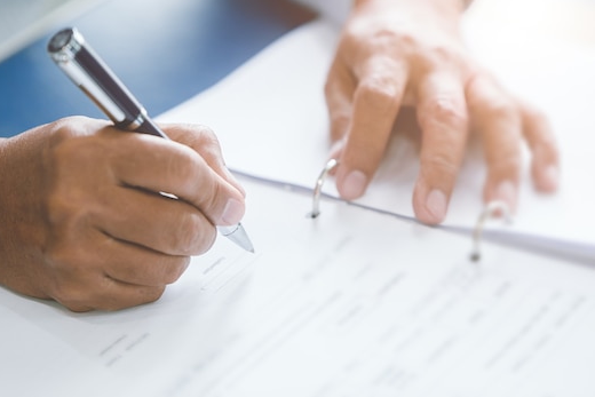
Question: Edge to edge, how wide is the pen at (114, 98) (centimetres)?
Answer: 1.4cm

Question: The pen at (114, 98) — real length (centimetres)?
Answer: 12.8cm

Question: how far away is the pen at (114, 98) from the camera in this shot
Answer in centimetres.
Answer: 63.5cm

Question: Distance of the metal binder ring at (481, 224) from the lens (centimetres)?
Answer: 69.5cm

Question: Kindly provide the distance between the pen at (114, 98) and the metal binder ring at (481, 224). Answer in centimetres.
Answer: 19.2cm

